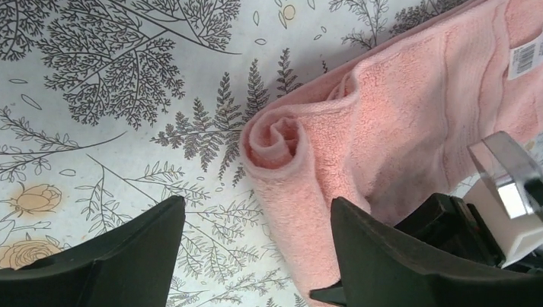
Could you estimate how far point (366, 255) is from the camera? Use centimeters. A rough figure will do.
about 10 centimeters
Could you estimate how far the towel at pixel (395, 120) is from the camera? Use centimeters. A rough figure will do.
about 24 centimeters
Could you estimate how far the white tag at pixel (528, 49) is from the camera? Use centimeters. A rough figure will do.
about 27 centimeters
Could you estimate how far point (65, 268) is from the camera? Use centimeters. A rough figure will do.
about 7 centimeters
